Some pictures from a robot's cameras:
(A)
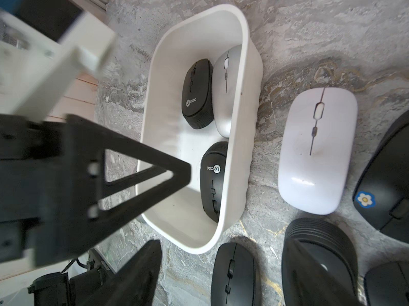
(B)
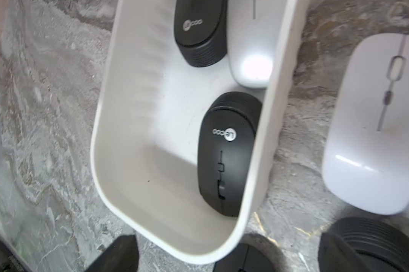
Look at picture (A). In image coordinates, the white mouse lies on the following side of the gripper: right.
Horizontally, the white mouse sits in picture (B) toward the right.
